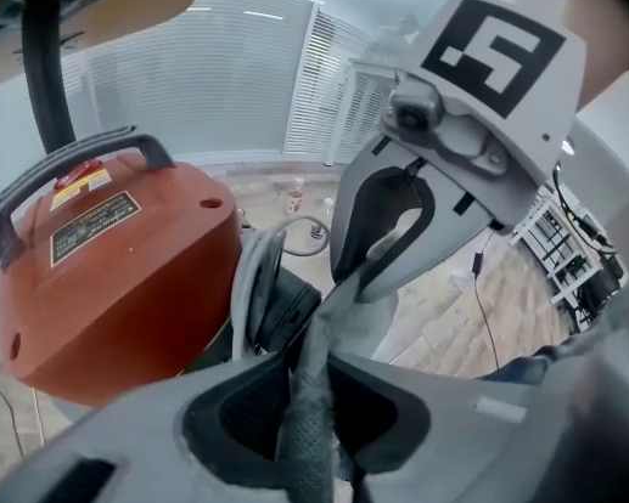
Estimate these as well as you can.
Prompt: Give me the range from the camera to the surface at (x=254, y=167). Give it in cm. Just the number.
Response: 108.1

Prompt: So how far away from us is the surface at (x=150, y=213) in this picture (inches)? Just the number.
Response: 3.0

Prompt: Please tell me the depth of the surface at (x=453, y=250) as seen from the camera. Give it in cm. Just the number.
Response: 9.3

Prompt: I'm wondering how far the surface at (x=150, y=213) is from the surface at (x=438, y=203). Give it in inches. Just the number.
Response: 6.3

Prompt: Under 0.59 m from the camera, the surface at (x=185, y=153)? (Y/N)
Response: N

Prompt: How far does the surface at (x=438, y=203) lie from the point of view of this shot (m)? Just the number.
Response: 0.095

